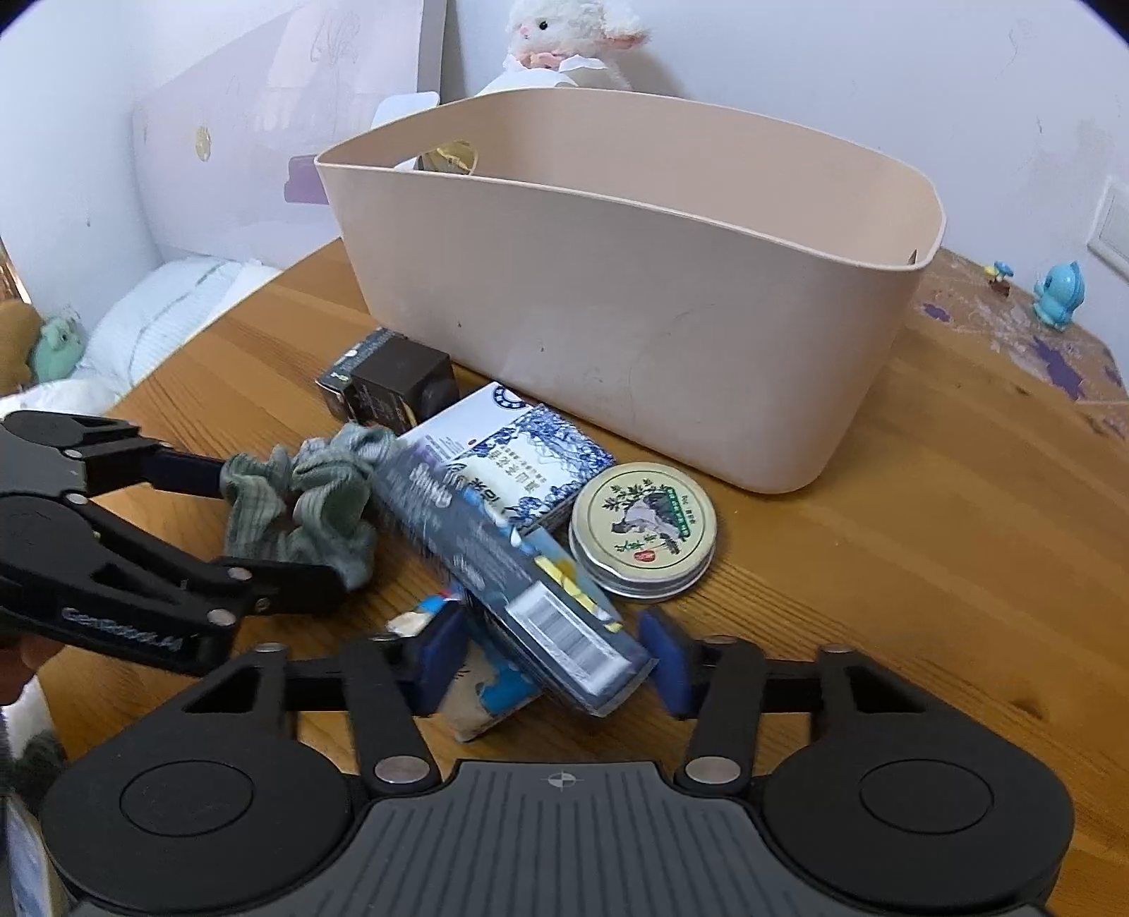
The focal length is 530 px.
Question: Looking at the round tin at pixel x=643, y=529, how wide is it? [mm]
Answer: 53 mm

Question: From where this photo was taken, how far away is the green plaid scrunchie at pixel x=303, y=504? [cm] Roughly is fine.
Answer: 18 cm

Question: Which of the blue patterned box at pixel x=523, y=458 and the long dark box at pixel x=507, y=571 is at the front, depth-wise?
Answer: The long dark box

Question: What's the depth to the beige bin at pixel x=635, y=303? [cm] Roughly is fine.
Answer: 16 cm

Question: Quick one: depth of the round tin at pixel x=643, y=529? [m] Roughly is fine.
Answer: 0.19 m

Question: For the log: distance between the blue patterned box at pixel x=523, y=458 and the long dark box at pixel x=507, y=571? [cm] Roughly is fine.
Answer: 7 cm

